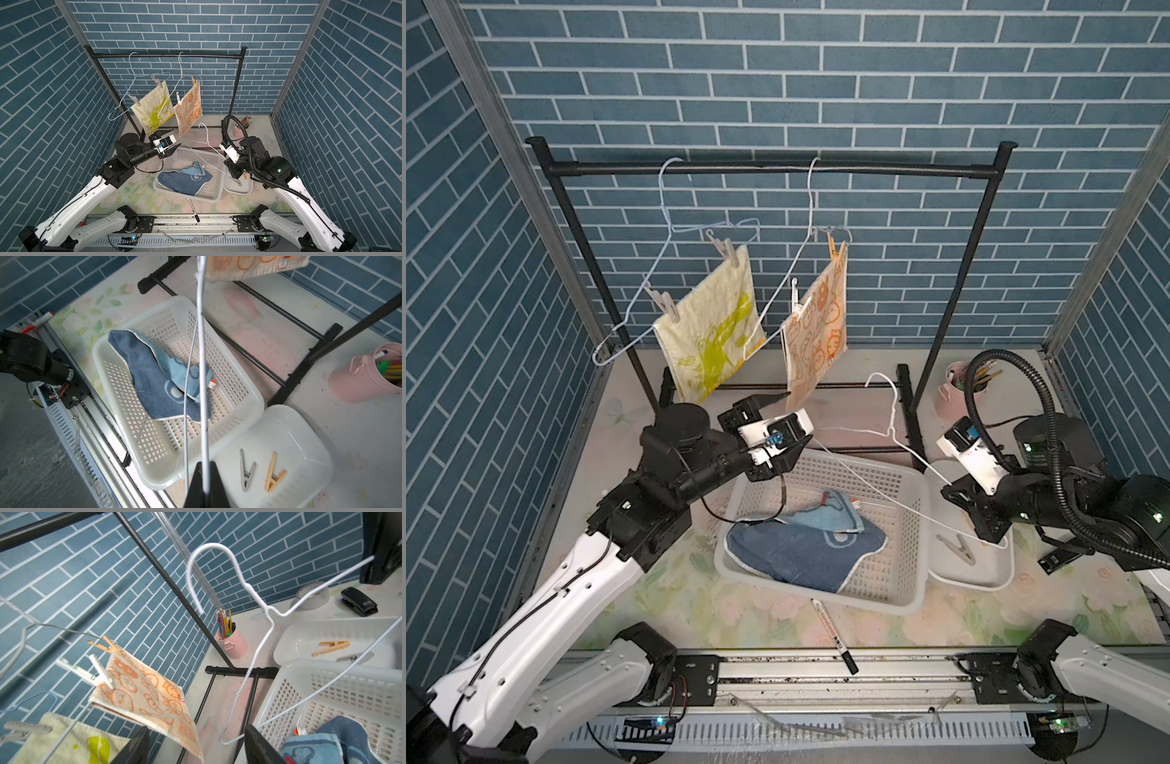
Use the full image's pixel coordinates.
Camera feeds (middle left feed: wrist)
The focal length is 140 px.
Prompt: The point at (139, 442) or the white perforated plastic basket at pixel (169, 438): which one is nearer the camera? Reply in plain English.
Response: Between the point at (139, 442) and the white perforated plastic basket at pixel (169, 438), the one that comes first in depth is the point at (139, 442).

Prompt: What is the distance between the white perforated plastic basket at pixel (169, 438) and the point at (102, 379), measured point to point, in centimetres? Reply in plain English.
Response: distance from the white perforated plastic basket at pixel (169, 438) to the point at (102, 379) is roughly 20.5cm

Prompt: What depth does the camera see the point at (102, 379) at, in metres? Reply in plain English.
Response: Measured from the camera, the point at (102, 379) is 0.315m away.

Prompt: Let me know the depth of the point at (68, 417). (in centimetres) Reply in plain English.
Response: Measured from the camera, the point at (68, 417) is 39.8cm away.

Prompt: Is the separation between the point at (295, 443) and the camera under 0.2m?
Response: No

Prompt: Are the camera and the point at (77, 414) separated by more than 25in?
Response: No

